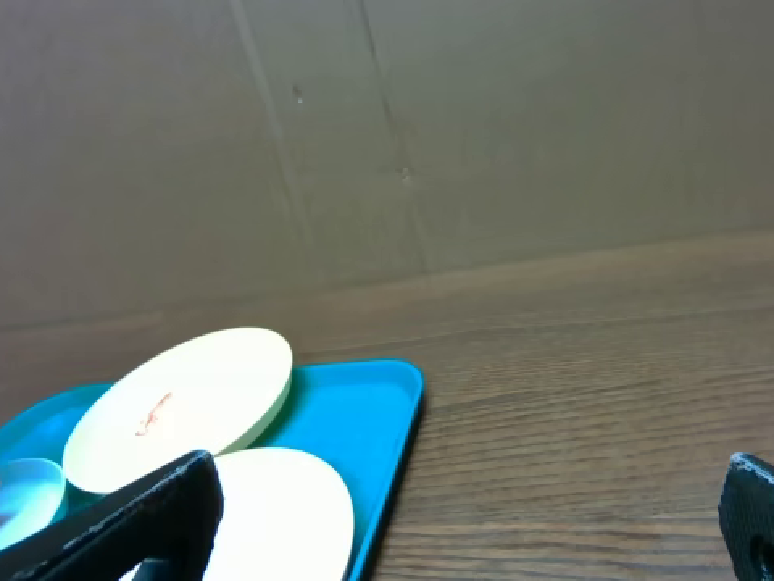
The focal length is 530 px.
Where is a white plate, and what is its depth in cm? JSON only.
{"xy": [199, 401], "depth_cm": 46.8}
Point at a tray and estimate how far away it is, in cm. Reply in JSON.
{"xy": [352, 409], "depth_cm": 42.2}
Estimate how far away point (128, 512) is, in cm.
7.1
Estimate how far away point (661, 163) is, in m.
0.556
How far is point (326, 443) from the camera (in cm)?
39.2
